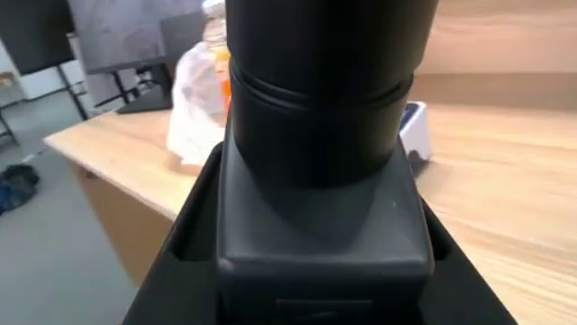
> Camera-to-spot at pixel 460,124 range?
48.4cm
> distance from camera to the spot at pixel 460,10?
61.9cm
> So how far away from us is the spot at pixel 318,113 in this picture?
6.5cm
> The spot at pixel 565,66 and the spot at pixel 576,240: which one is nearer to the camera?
The spot at pixel 576,240
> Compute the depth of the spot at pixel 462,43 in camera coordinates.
64.2cm
